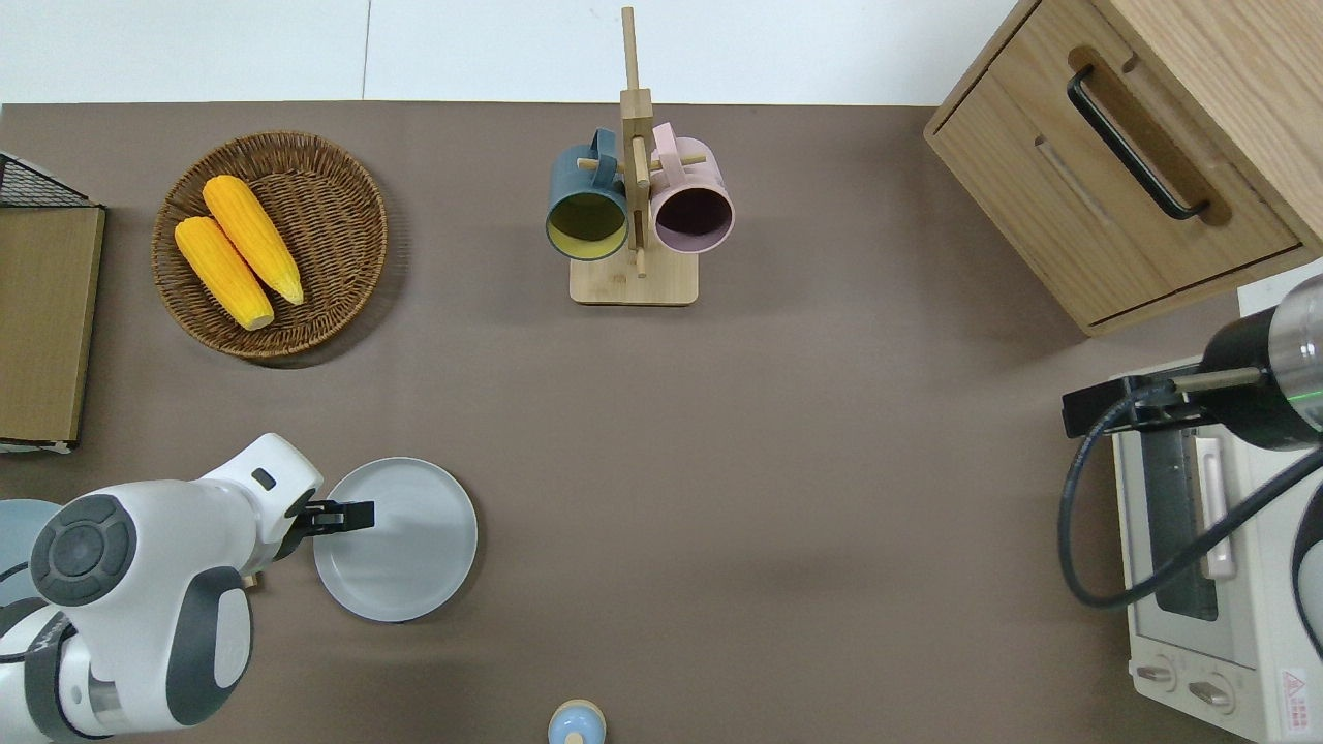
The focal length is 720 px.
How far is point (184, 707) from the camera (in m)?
0.491
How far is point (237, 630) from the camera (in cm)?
53.3
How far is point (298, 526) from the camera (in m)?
0.672
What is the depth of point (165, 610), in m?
0.488
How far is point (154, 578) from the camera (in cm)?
47.8
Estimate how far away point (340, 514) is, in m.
0.703
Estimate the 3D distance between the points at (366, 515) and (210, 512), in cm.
22.0
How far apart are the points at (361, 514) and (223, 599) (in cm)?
21.0
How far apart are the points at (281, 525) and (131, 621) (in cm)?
14.9
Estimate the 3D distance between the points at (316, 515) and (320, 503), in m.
0.027
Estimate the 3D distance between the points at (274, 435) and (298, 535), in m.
0.109
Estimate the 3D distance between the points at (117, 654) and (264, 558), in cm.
14.8
